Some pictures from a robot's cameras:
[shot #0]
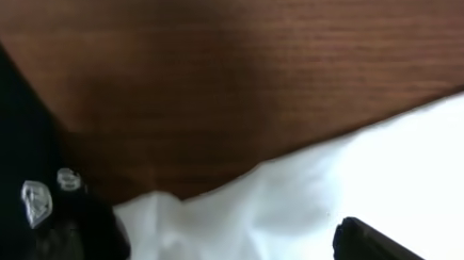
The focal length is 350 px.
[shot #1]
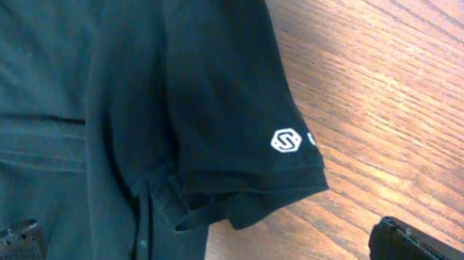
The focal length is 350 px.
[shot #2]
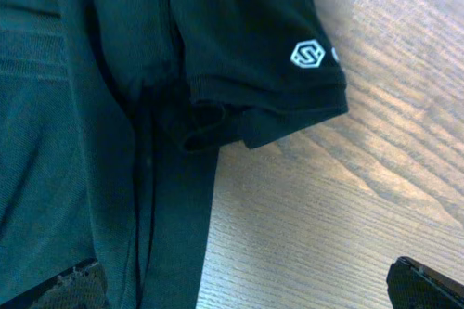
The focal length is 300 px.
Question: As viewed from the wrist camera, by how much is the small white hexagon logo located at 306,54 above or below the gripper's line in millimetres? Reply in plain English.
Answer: Aligning the fingers with the small white hexagon logo located at 306,54, as seen in the wrist camera, takes a vertical move of 54 mm up.

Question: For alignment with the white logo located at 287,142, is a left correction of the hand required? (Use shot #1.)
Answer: Nope

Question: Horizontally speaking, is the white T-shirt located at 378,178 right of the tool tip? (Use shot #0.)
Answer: Yep

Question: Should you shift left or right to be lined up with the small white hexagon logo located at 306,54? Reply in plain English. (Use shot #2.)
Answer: With respect to the fingers, the small white hexagon logo located at 306,54 is located on the right.

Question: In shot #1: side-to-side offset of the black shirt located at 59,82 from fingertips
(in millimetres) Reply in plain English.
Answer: The lateral move that lines the hand up with the black shirt located at 59,82 is 98 mm to the left.

